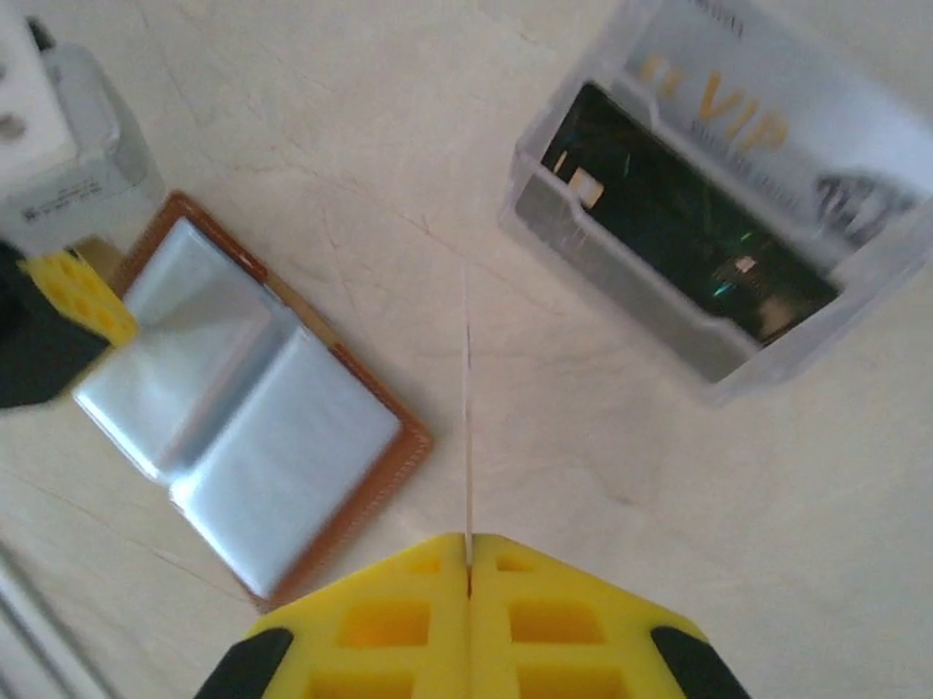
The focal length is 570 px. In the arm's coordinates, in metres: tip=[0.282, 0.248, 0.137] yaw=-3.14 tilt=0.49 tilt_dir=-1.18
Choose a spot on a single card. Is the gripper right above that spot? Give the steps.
Single card: pixel (467, 409)
Where the gripper would land: (533, 441)
Error right in the picture: about -0.025 m
Error up in the picture: about 0.012 m
Picture right, in the arm's axes = (cos(yaw), sin(yaw)) = (cos(-3.14), sin(-3.14)) = (-1.000, -0.002)
Picture up, in the arm's axes = (-sin(yaw), cos(yaw)) = (0.002, -1.000)
Move = error right * picture right + error up * picture up = -0.025 * (-1.000, -0.002) + 0.012 * (0.002, -1.000) = (0.025, -0.012) m
Target = tip + move = (0.282, 0.248) + (0.025, -0.012) = (0.307, 0.236) m
Distance to move = sqrt(0.025^2 + (-0.012)^2) = 0.028 m
Lined up (within 0.02 m)? 0.028 >= 0.02, so no
